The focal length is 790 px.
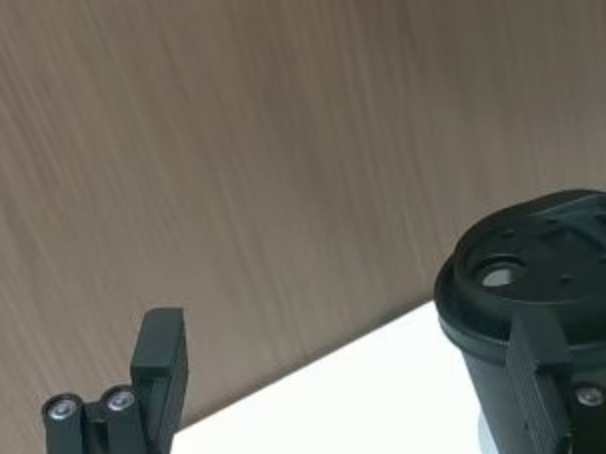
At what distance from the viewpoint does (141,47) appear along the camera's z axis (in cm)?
34.3

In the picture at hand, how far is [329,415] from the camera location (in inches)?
15.99

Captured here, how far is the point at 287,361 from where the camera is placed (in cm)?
43.4

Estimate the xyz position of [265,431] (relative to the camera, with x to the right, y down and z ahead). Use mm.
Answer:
(-19, 103, 409)

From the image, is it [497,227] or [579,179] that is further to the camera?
[579,179]

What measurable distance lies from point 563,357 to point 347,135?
24.7cm

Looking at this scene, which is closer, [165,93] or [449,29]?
[165,93]

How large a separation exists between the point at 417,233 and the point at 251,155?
0.11 meters

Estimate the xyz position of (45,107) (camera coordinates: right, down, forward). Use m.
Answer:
(-0.110, -0.052, 0.336)

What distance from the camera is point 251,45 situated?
36.3 centimetres

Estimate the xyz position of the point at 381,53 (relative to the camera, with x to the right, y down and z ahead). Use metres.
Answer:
(0.039, -0.088, 0.391)

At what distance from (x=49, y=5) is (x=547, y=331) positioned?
0.25 m

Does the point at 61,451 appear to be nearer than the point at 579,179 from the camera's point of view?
Yes

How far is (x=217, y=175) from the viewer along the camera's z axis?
379 millimetres

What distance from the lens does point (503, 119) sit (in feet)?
1.43

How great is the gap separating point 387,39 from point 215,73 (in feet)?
0.30

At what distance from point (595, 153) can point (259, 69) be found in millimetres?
226

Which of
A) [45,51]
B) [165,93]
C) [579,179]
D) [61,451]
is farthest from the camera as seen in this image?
[579,179]

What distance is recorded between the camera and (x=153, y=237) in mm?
377

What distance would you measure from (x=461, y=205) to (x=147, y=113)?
188 millimetres

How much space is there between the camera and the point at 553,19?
1.398 feet

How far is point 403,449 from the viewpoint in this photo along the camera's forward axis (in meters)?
0.37

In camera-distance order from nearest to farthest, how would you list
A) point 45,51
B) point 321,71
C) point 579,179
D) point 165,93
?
point 45,51 → point 165,93 → point 321,71 → point 579,179
